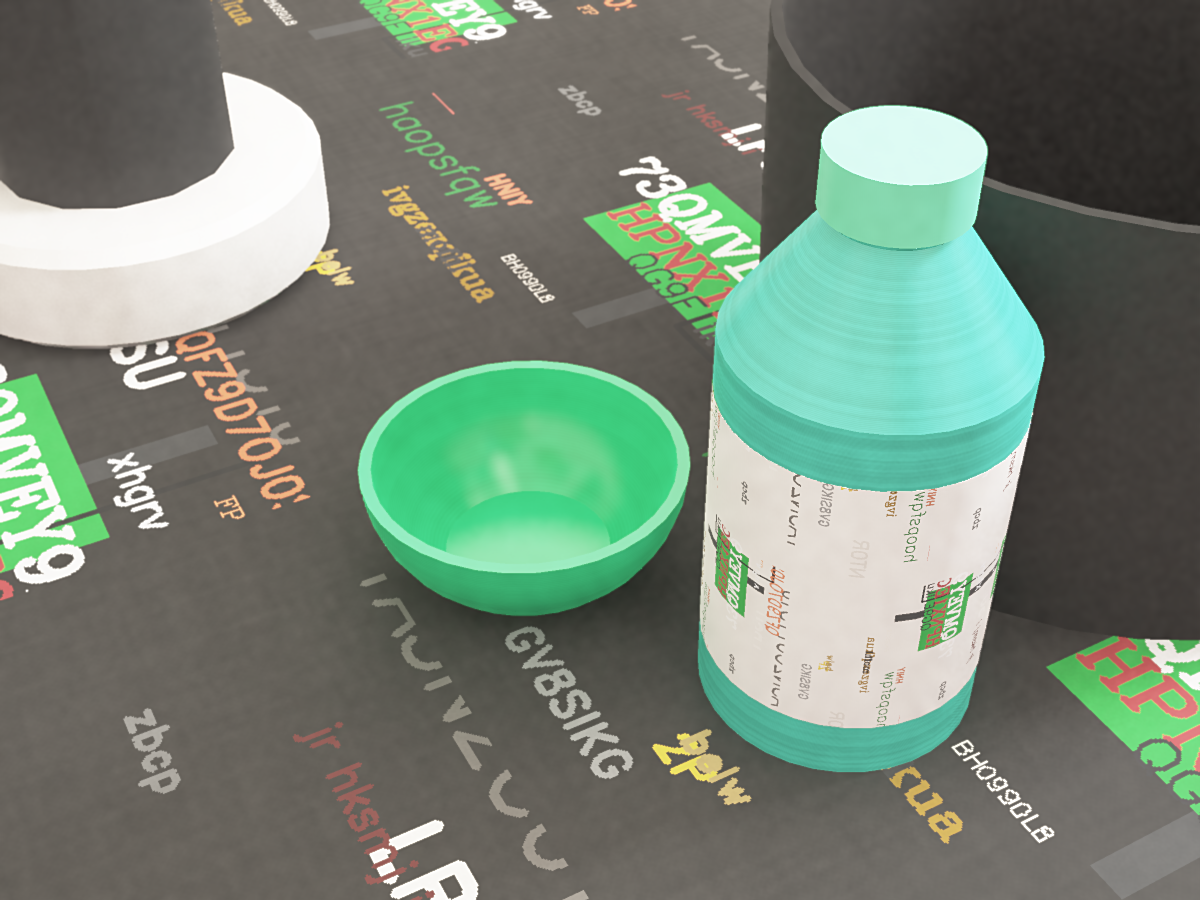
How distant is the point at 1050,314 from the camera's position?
333 millimetres

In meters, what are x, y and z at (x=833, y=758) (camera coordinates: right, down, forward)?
(0.052, 0.068, 0.349)

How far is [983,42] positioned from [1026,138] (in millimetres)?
39

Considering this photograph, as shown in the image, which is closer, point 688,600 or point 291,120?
point 688,600

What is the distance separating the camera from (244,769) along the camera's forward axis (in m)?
0.352

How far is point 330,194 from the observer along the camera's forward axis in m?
0.548

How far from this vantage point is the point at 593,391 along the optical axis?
0.413 m

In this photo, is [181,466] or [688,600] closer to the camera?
[688,600]

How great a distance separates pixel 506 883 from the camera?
32.9cm

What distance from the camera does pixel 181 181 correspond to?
0.479 m

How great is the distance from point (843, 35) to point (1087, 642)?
0.187m

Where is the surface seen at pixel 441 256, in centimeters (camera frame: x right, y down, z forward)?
(-5.2, -6.4, 51.7)

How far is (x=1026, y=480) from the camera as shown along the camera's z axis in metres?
0.362

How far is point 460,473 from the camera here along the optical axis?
0.416 metres

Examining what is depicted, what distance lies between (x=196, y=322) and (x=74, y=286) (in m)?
0.037

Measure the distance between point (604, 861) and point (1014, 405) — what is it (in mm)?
128
